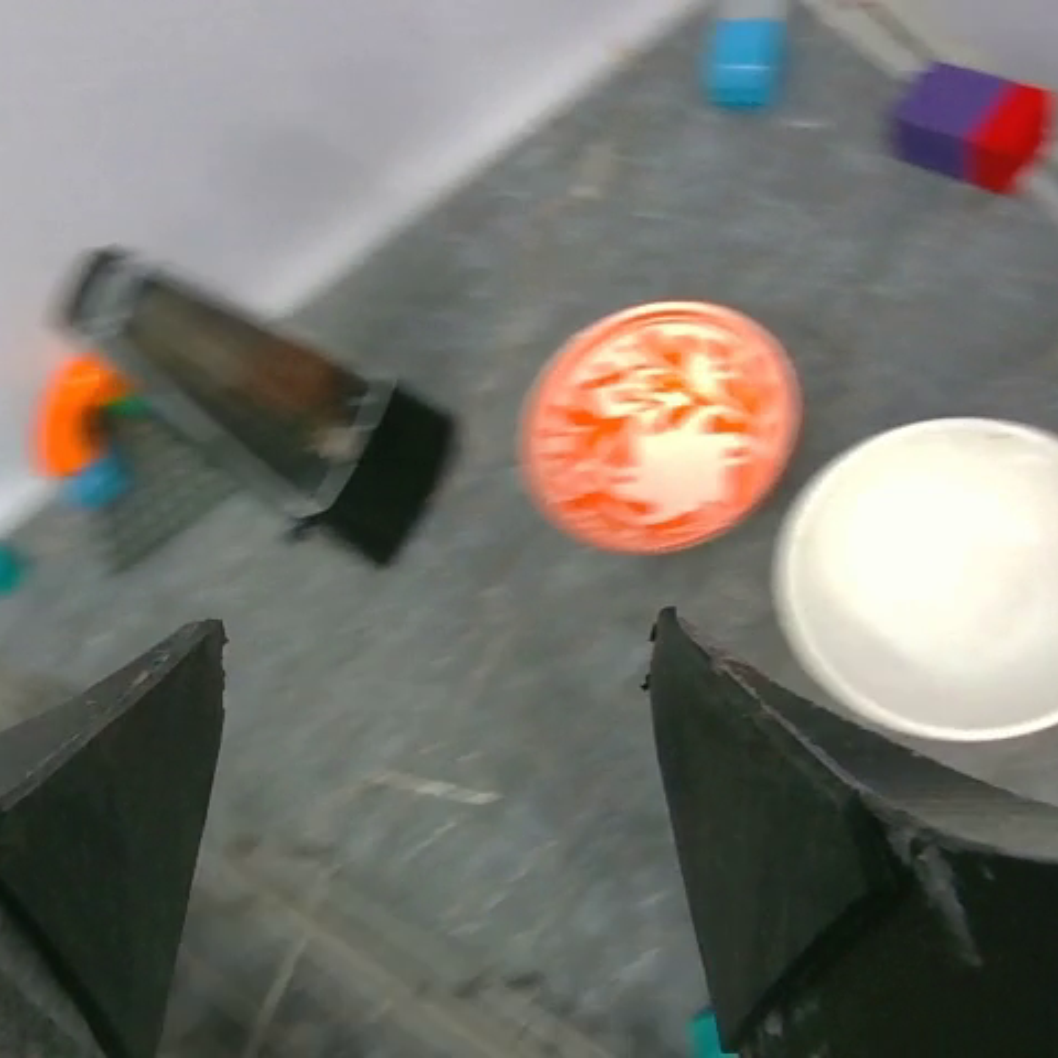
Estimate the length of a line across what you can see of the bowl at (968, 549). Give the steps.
True size ≈ 11.7 cm
Edge pixels: (968, 419), (968, 739)
Size in the image = 739 − 419 = 320 px
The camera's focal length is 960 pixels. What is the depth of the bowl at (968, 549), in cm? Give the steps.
Depth = focal length × true size / size in the image = 960 × 11.7 / 320 = 35.1 cm
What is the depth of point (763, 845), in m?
0.096
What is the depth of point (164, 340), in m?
0.391
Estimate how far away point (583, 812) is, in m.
0.425
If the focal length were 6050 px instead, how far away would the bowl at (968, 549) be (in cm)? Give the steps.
Depth = focal length × true size / size in the image = 6050 × 11.7 / 320 = 221.2 cm
